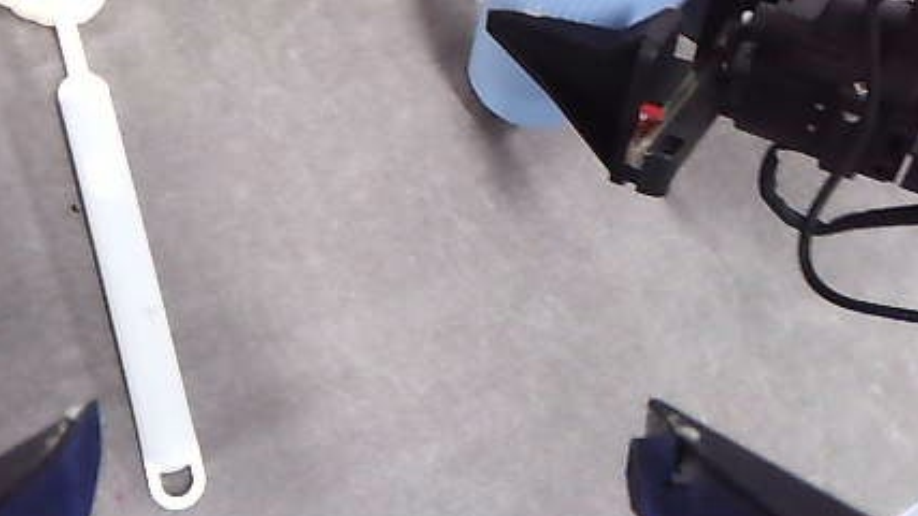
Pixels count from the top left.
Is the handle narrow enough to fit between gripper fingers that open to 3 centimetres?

yes

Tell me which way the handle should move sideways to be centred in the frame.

right

